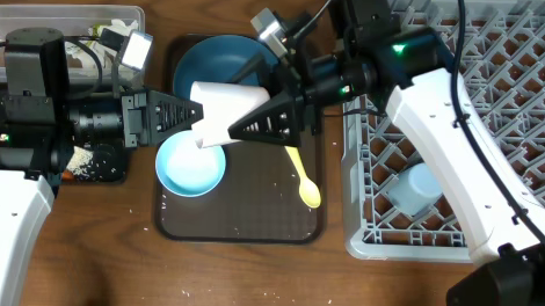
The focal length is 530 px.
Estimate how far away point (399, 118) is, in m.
0.518
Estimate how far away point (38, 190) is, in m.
0.488
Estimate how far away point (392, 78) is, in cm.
49.9
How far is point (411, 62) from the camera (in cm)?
50.6
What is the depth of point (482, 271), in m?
0.422
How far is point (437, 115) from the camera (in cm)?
48.0
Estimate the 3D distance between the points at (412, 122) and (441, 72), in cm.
5.4
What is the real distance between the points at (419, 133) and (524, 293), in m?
0.161
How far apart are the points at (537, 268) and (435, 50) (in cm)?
21.9
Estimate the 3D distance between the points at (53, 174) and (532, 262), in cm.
46.0
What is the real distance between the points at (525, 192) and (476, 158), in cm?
4.7
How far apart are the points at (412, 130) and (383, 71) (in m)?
0.063
